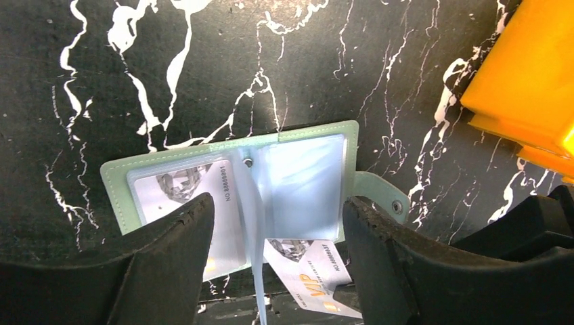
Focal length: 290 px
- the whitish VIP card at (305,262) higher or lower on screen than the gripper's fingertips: Lower
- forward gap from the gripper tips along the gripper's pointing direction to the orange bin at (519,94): 7.4 centimetres
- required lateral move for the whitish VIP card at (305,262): Right
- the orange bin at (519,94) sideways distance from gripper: 15.7 centimetres to the right
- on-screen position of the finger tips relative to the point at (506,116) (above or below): Below
